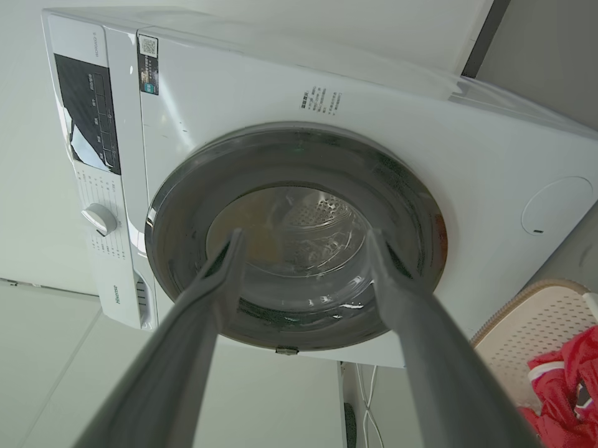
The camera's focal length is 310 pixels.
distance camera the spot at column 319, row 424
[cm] ~128.8 centimetres.
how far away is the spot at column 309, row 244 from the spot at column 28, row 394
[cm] ~151.1 centimetres.
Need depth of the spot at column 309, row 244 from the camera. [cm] ~59.2 centimetres.
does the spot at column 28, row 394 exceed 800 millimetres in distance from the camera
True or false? True.
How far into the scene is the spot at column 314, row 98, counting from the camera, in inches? ~15.1 inches.
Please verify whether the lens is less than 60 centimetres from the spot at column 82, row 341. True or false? False.
